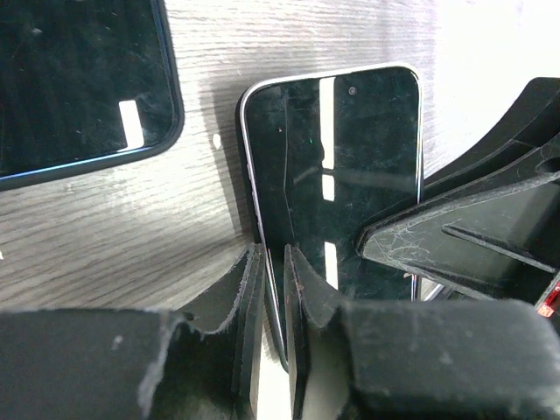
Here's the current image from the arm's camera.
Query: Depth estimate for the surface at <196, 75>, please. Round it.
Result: Around 0.13 m.
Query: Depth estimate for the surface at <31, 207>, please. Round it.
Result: Around 0.10 m.
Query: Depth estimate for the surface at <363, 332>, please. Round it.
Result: Around 0.03 m.
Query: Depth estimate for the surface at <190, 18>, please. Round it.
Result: Around 0.12 m.
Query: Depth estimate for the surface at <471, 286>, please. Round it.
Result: Around 0.15 m.
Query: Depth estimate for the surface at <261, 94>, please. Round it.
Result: Around 0.13 m.
